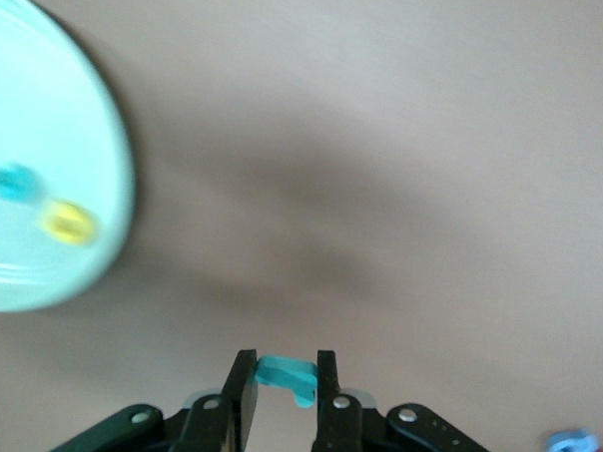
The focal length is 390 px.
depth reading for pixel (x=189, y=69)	22 cm
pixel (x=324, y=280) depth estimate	26 cm
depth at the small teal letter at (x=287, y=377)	15 cm
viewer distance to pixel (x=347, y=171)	24 cm
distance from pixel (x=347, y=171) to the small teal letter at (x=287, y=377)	13 cm
